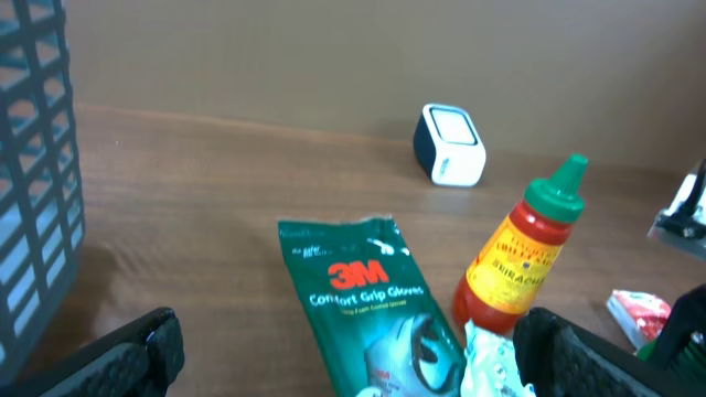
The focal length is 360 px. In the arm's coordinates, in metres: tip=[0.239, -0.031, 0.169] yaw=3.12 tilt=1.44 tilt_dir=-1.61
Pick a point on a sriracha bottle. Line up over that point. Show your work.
Sriracha bottle: pixel (524, 259)
Spot straight below the gripper: below the image
Error right in the image ≈ 0.157 m
Error up in the image ≈ 0.149 m
Image right, in the arm's axes = (cos(yaw), sin(yaw)) = (cos(3.12), sin(3.12)) = (-1.000, 0.022)
Image up, in the arm's axes = (-sin(yaw), cos(yaw)) = (-0.022, -1.000)
Move = error right × image right + error up × image up = 0.157 × (-1.000, 0.022) + 0.149 × (-0.022, -1.000) = (-0.160, -0.146) m
Goal = tip + move = (0.239, -0.031) + (-0.160, -0.146) = (0.079, -0.177) m
Distance to move = √((-0.160)² + (-0.146)²) = 0.217 m
Lined up to begin with (within 0.02 m)? 0.217 ≥ 0.02, so no
